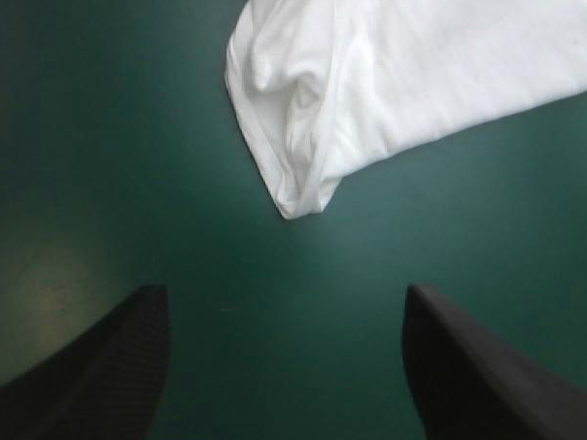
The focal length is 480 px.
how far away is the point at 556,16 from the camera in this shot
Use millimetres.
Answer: roughly 288 mm
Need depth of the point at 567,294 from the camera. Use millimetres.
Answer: roughly 291 mm
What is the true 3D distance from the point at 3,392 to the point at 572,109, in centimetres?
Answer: roughly 31.7 cm
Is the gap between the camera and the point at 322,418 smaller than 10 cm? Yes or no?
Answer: no
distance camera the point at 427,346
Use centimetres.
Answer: roughly 10.5 cm
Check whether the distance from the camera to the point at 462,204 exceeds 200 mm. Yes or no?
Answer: yes
